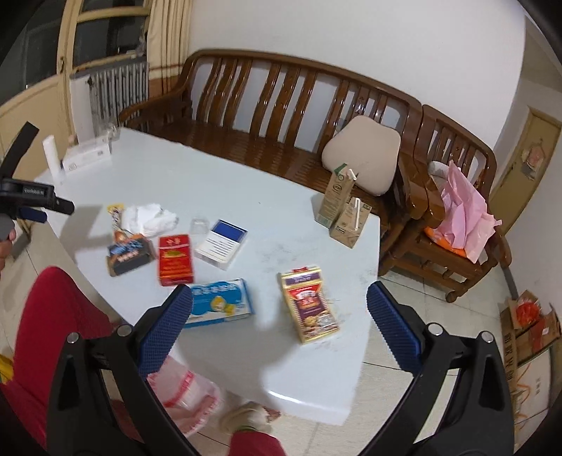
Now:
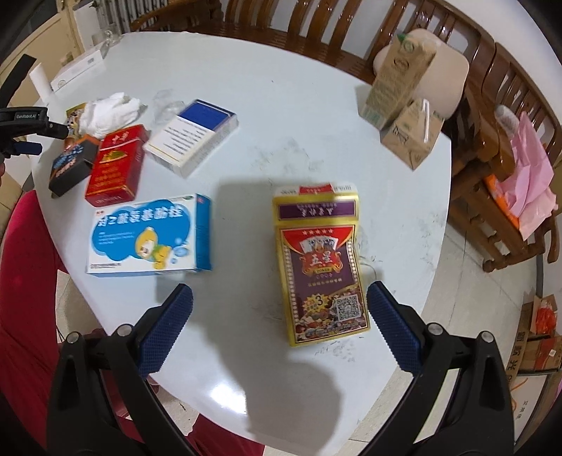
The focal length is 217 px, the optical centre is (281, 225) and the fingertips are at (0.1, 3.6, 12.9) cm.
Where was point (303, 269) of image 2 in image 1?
[300, 306]
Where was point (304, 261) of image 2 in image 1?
[300, 303]
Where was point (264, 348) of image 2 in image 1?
[288, 348]
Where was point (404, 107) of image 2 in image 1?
[341, 212]
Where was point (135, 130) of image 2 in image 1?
[185, 238]
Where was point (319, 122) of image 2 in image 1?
[292, 230]
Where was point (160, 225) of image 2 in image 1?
[225, 294]
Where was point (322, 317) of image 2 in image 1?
[315, 326]
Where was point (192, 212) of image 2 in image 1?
[241, 287]
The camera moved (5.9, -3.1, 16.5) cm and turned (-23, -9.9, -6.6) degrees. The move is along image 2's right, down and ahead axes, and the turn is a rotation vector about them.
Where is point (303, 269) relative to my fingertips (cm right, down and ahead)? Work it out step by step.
In image 1: (300, 306)
Lens distortion: too large to triangulate
Depth ≈ 14.6 cm
Right of the camera = (x - centre x) · depth / focal length = (303 - 281) · 14.6 / 217 = 1.5 cm
Down from the camera = (y - centre y) · depth / focal length = (269 - 225) · 14.6 / 217 = 3.0 cm
From the fingertips = (right, down, depth) - fingertips = (1.5, 3.0, 14.6) - (0.1, 3.6, 12.9) = (1.4, -0.6, 1.7) cm
Would closing now pinch that exact spot? no
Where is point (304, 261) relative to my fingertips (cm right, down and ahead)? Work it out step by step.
In image 1: (300, 303)
Lens distortion: too large to triangulate
Depth ≈ 14.9 cm
Right of the camera = (x - centre x) · depth / focal length = (304 - 281) · 14.9 / 217 = 1.6 cm
Down from the camera = (y - centre y) · depth / focal length = (261 - 225) · 14.9 / 217 = 2.5 cm
From the fingertips = (right, down, depth) - fingertips = (1.6, 2.5, 14.9) - (0.1, 3.6, 12.9) = (1.5, -1.1, 2.0) cm
Would closing now pinch that exact spot? no
